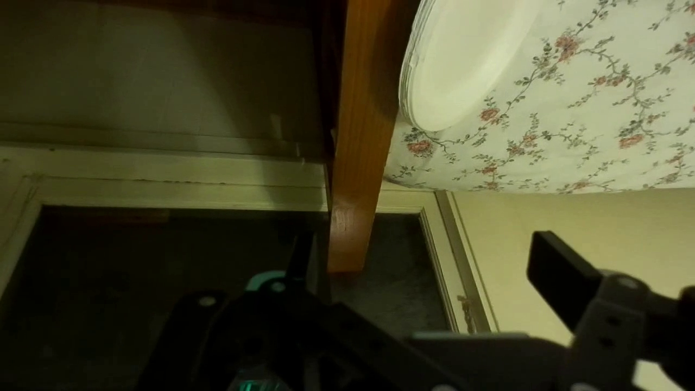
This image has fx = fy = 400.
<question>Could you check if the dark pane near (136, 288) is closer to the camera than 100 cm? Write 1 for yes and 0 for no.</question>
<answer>1</answer>
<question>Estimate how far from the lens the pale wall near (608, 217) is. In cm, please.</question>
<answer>About 89.0 cm from the camera.</answer>
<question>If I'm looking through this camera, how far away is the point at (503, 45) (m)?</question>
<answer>Roughly 0.470 m.</answer>
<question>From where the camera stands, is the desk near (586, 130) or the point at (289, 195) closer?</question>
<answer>The desk near (586, 130) sits closer.</answer>
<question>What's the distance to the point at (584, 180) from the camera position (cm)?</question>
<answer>Its depth is about 69.7 cm.</answer>
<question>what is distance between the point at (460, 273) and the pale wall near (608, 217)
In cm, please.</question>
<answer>About 37.9 cm, straight-line.</answer>
